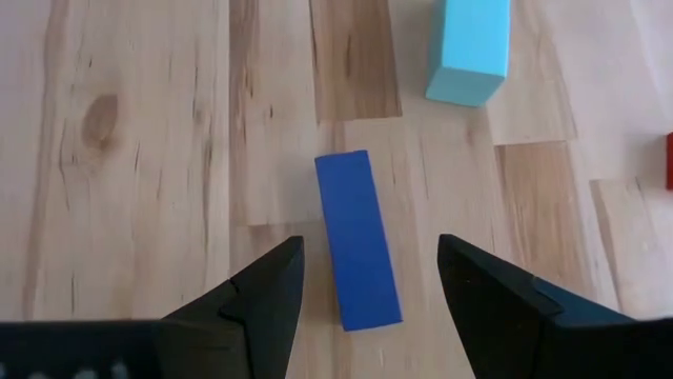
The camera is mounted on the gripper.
Q1. Which one's closer to the fingers, the purple bar or the teal block? Answer in a sentence.
A1. That would be the purple bar.

